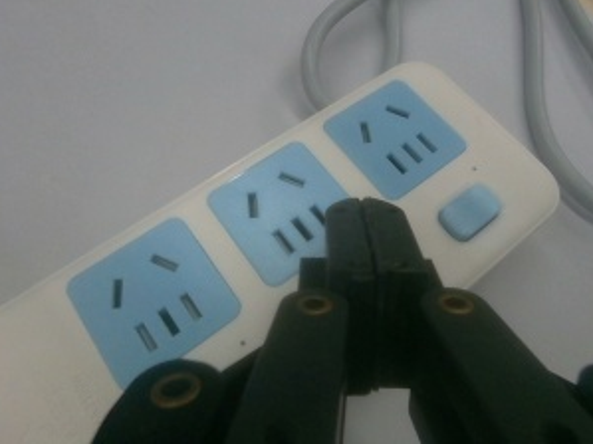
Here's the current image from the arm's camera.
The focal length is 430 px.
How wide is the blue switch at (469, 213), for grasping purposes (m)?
0.011
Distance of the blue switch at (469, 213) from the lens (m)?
0.125
